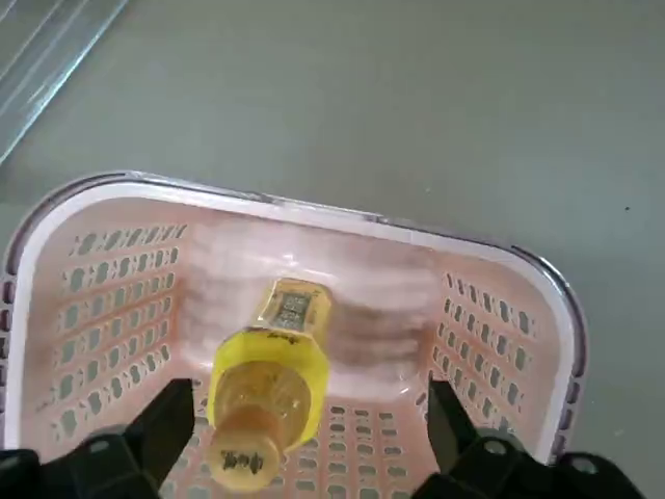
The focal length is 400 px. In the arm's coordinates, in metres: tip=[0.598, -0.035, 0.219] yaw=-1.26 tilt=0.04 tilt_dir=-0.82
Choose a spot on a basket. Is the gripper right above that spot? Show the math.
Basket: pixel (135, 269)
Where the gripper would land: (320, 295)
Offset right in the picture ≈ -0.133 m
Offset up in the picture ≈ 0.026 m
Picture right, in the arm's axes = (cos(yaw), sin(yaw)) = (cos(-1.26), sin(-1.26)) = (0.306, -0.952)
Picture up, in the arm's axes = (-sin(yaw), cos(yaw)) = (0.952, 0.306)
Move = offset right · picture right + offset up · picture up = -0.133 · (0.306, -0.952) + 0.026 · (0.952, 0.306) = (-0.016, 0.135) m
New position = tip + move = (0.598, -0.035) + (-0.016, 0.135) = (0.582, 0.100) m
Distance to move = √((-0.016)² + 0.135²) = 0.136 m
Lined up (within 0.02 m)? 0.136 ≥ 0.02, so no
